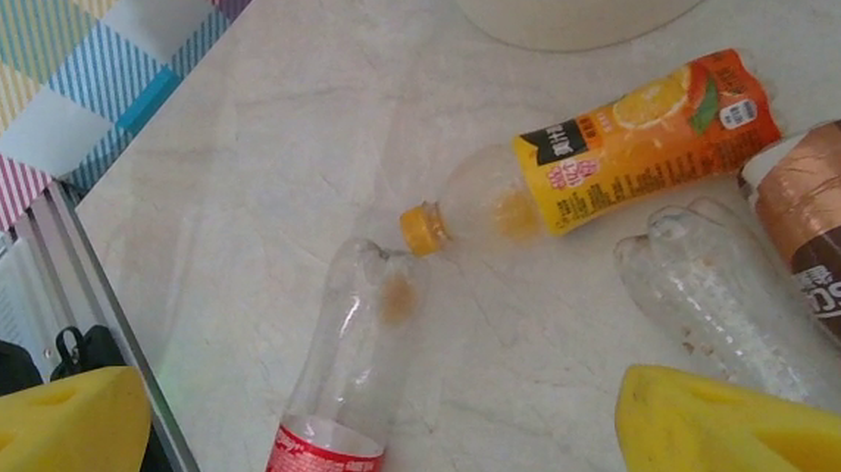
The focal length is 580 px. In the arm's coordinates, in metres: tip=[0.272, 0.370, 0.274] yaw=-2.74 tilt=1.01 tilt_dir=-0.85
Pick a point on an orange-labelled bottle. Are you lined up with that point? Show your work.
Orange-labelled bottle: pixel (615, 156)
Where the gripper would land if lowered straight down: (600, 450)
Error right in the image ≈ 0.039 m
Error up in the image ≈ 0.135 m
Image right, in the arm's axes = (cos(yaw), sin(yaw)) = (cos(-2.74), sin(-2.74)) = (-0.920, -0.391)
Image up, in the arm's axes = (-sin(yaw), cos(yaw)) = (0.391, -0.920)
Move = error right * image right + error up * image up = 0.039 * (-0.920, -0.391) + 0.135 * (0.391, -0.920) = (0.017, -0.139) m
Target = tip + move = (0.272, 0.370) + (0.017, -0.139) = (0.289, 0.231) m
Length of the move = sqrt(0.017^2 + (-0.139)^2) = 0.140 m
Lined up (within 0.02 m)? 0.140 >= 0.02, so no
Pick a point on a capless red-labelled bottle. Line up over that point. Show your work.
Capless red-labelled bottle: pixel (343, 399)
Where the gripper would land if lowered straight down: (600, 450)
Error right in the image ≈ -0.147 m
Error up in the image ≈ 0.032 m
Image right, in the arm's axes = (cos(yaw), sin(yaw)) = (cos(-2.74), sin(-2.74)) = (-0.920, -0.391)
Image up, in the arm's axes = (-sin(yaw), cos(yaw)) = (0.391, -0.920)
Move = error right * image right + error up * image up = -0.147 * (-0.920, -0.391) + 0.032 * (0.391, -0.920) = (0.148, 0.028) m
Target = tip + move = (0.272, 0.370) + (0.148, 0.028) = (0.420, 0.398) m
Length of the move = sqrt(0.148^2 + 0.028^2) = 0.151 m
Lined up to begin with (within 0.02 m)? 0.151 >= 0.02, so no
